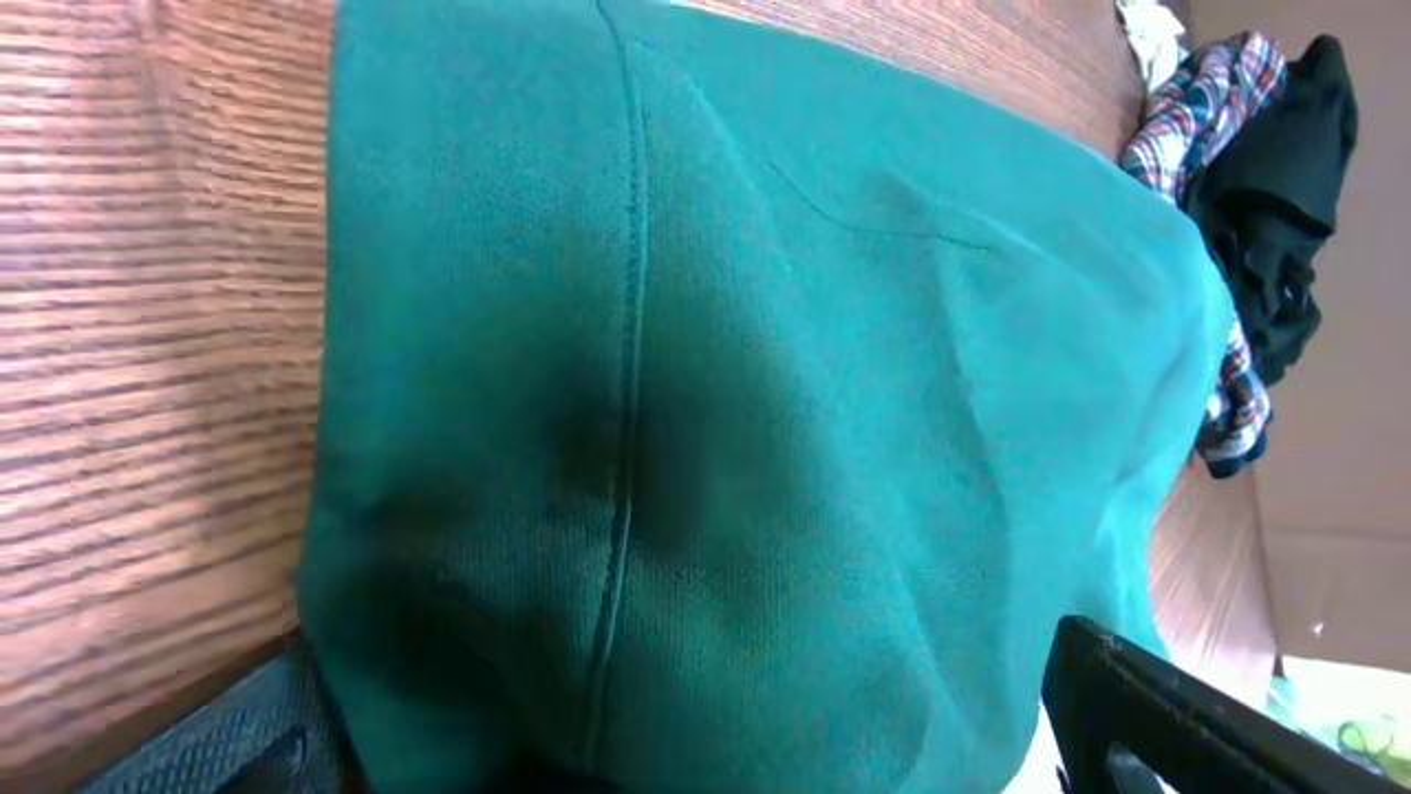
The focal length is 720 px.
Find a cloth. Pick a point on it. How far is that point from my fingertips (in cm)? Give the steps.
Where the fingertips would meet: pixel (701, 652), depth ≈ 9.5 cm
Cloth: pixel (1262, 199), depth ≈ 46.5 cm
Ahead = object depth − fingertip depth = 46.5 − 9.5 = 37.0 cm
Right of the fingertips ≈ 36.5 cm
Down from the fingertips ≈ -16.5 cm
Total distance = √(ahead² + right² + down²) = √(37.0² + 36.5² + (-16.5)²) = 54.5 cm
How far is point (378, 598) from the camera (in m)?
0.098
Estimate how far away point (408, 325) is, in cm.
10.0
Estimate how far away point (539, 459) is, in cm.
10.2
